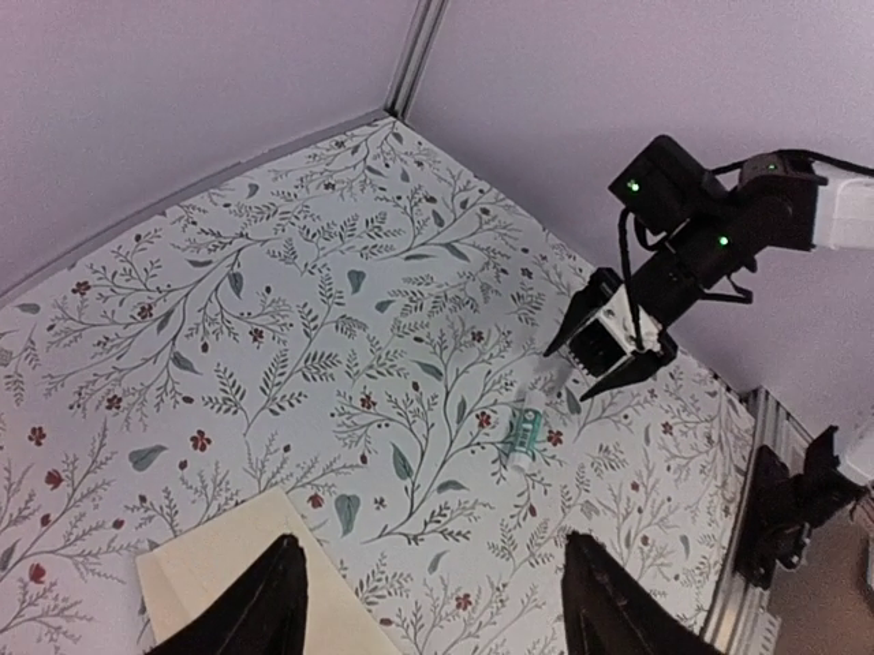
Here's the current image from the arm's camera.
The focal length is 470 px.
Prompt: Is the envelope on the left or right of the gripper as seen in the photo?
Response: left

Prompt: Determine the axial distance between the fingertips and the envelope. Use centimeters. Roughly is fine.
Response: 10

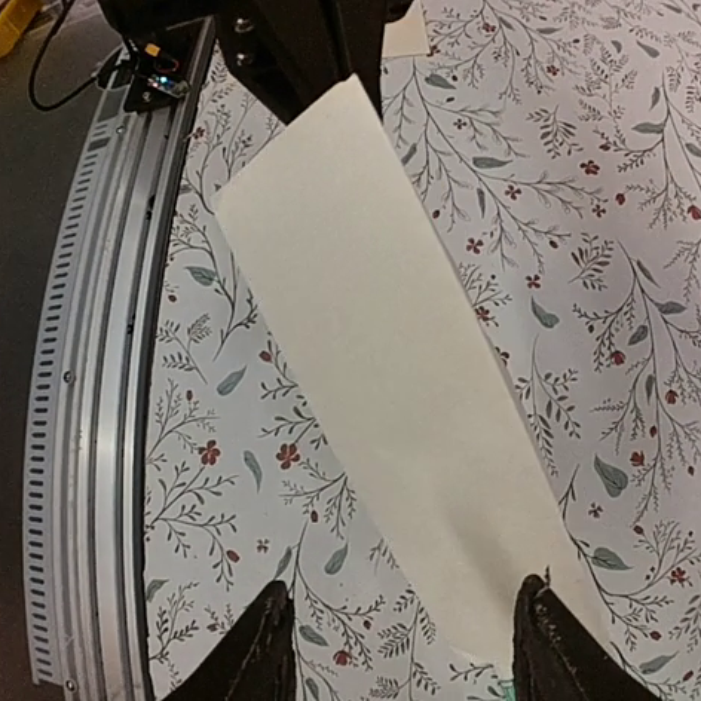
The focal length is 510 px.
Prompt: Is the paper @ column 345, row 263 on the left or right of the gripper as seen in the photo?
Response: left

Prompt: Determine the axial distance between the fingertips and the paper @ column 345, row 263. Use centimeters. Roughly is fine.
Response: 6

